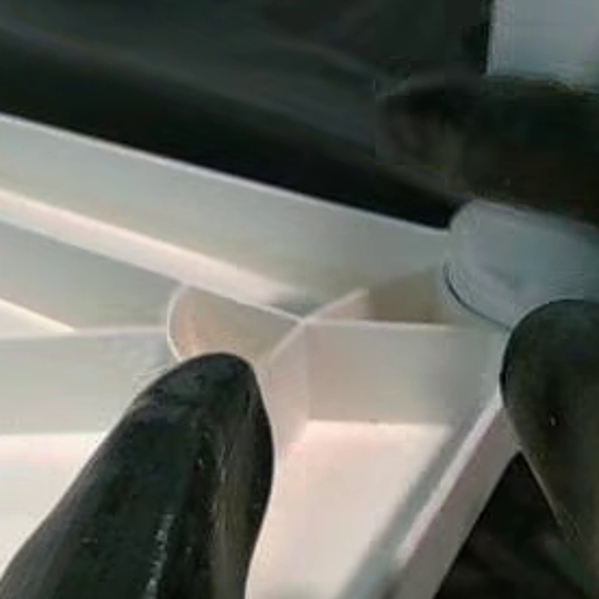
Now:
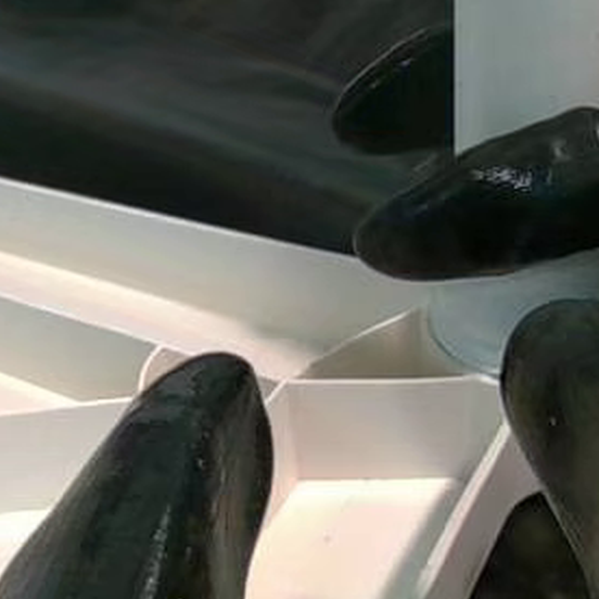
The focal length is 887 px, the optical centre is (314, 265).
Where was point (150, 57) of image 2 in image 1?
[180, 22]
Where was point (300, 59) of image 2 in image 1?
[329, 33]
